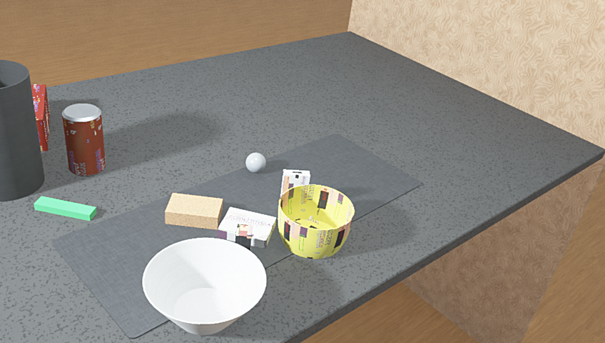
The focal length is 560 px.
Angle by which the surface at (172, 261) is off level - 59°
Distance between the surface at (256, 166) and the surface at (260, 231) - 19.4 cm
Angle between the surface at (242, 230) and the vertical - 90°
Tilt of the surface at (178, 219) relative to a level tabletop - 90°
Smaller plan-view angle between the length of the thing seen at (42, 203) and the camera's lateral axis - 10°
